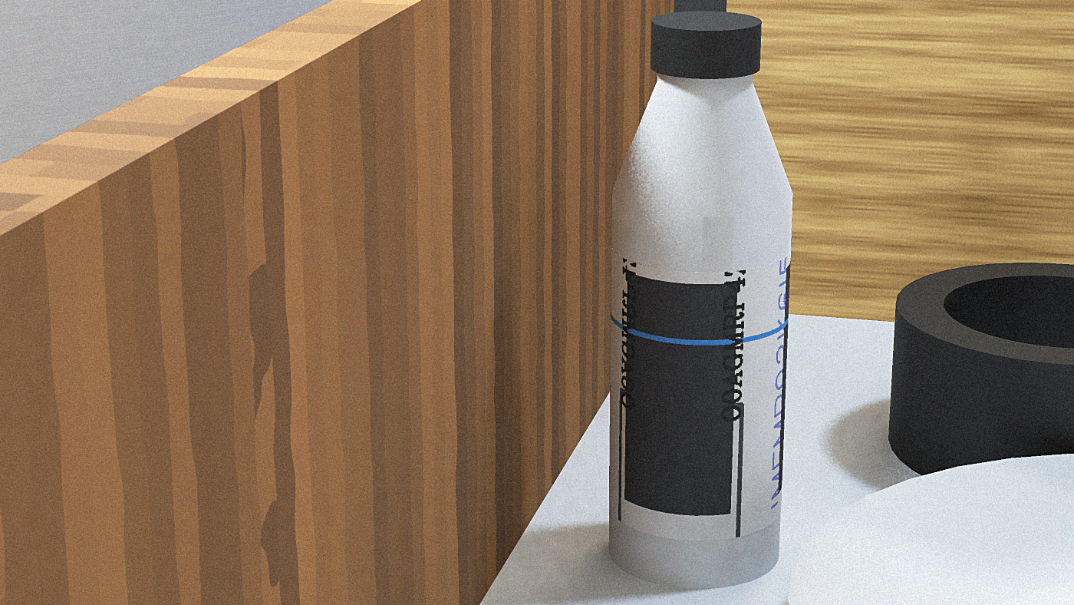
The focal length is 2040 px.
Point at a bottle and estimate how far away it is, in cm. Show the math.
Position in the image: (700, 316)
Opposite edges: (695, 588), (705, 11)
Size in the image = √((705 − 695)² + (588 − 11)²) = 577 px
Actual size ≈ 16.2 cm
Distance = focal length × actual size / size in the image = 2040 × 16.2 / 577 = 57.3 cm
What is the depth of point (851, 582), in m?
0.545
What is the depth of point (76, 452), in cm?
31.8
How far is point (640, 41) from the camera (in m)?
0.739
